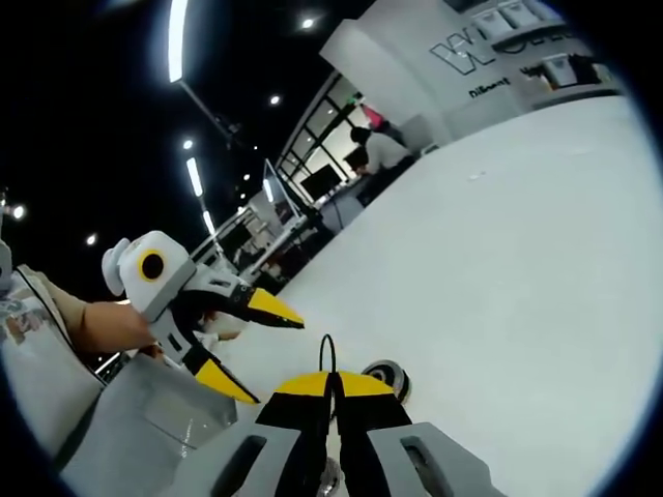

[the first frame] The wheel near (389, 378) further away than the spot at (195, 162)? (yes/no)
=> No
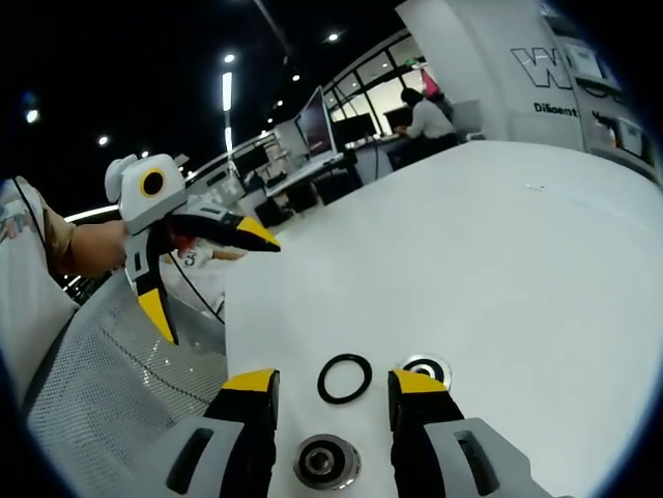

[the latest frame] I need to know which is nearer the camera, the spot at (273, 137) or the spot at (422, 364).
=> The spot at (422, 364) sits closer.
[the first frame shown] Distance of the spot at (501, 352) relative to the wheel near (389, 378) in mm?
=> I'd say 83 mm.
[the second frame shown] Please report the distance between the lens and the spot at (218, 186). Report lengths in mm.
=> Looks like 3656 mm.
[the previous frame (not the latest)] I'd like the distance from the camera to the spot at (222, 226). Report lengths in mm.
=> Depth: 4227 mm.
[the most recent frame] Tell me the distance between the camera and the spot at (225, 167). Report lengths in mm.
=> 3692 mm.
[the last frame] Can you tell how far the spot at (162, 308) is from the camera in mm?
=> Its depth is about 127 mm.
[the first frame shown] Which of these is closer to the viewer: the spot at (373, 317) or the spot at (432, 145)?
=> That's the spot at (373, 317).
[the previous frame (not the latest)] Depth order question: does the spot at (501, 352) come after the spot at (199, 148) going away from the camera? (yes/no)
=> No
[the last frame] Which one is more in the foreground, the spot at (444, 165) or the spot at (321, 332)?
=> The nearer one is the spot at (321, 332).
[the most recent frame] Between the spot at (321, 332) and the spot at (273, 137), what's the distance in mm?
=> Somewhere around 4715 mm.
